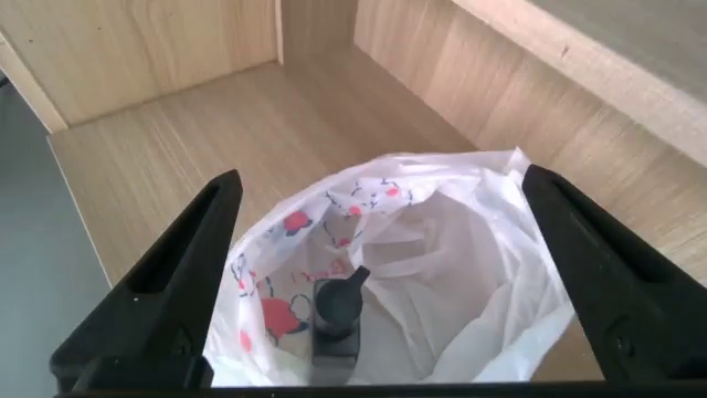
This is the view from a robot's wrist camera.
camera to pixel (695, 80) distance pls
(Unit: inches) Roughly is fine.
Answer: 8in
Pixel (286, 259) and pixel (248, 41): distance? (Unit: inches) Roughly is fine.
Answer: 13in
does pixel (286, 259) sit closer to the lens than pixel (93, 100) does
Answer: Yes
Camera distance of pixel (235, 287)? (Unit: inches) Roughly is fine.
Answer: 12in
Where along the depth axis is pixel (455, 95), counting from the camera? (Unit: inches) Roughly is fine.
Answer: 19in
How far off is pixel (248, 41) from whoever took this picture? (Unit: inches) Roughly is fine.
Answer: 20in
